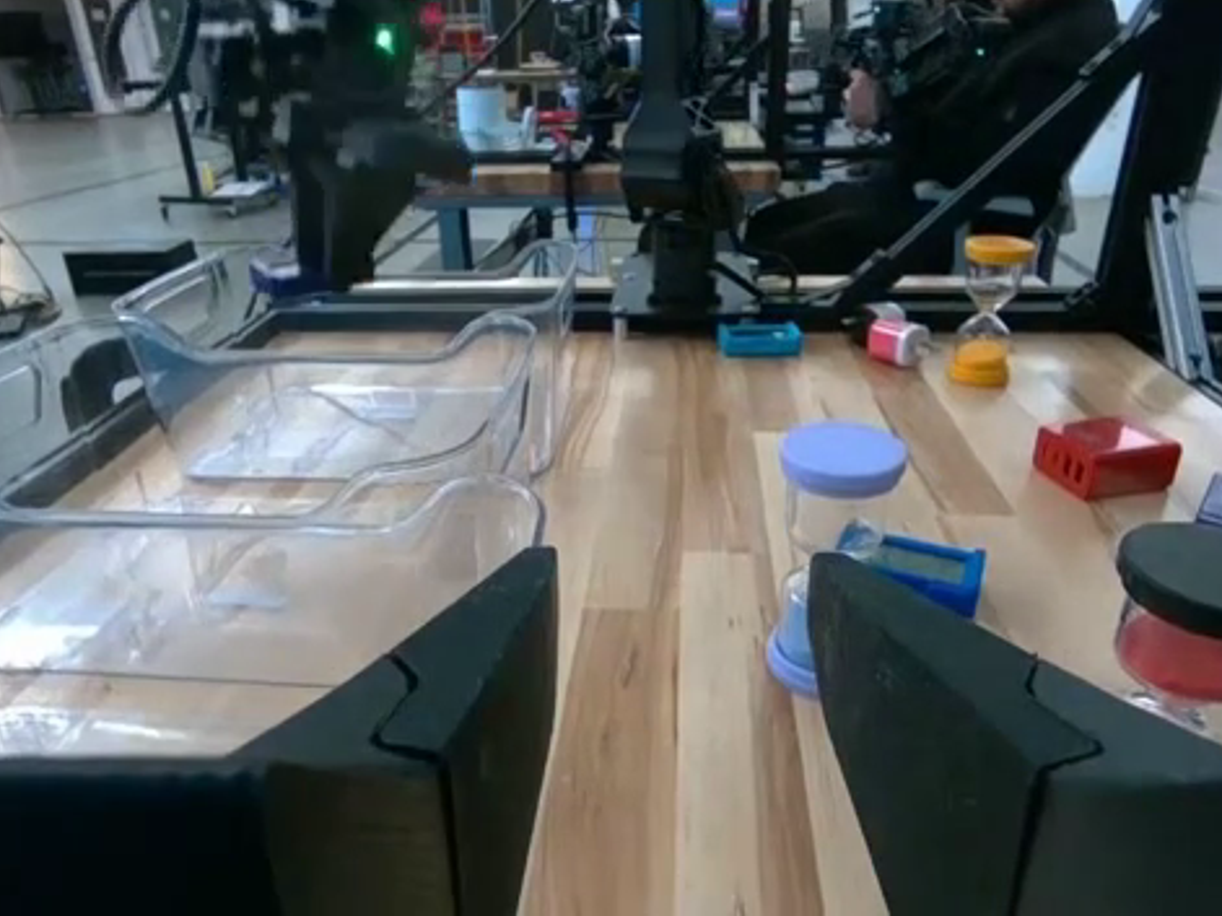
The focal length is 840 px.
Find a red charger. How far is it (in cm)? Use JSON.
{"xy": [1106, 458], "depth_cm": 43.9}
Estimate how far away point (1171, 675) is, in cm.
23.5
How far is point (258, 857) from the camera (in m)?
0.036
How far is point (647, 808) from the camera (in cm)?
25.5
